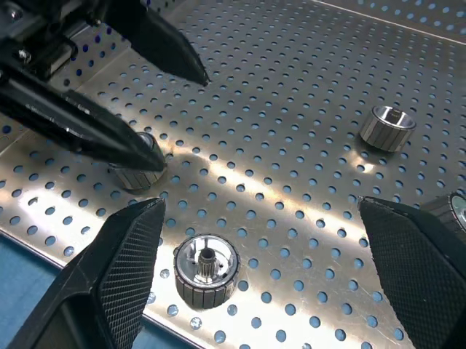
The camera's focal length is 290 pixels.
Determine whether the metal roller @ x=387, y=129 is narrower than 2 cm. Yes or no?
No.

